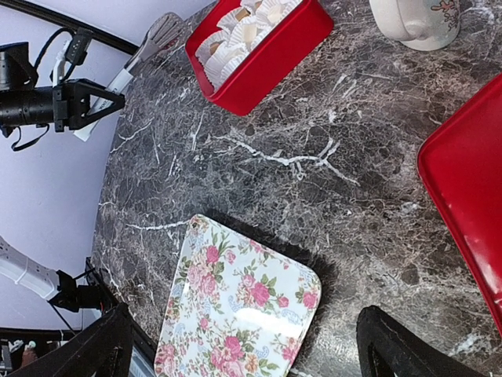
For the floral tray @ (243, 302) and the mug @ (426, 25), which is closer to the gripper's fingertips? the floral tray
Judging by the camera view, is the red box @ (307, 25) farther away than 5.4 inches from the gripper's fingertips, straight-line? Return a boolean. true
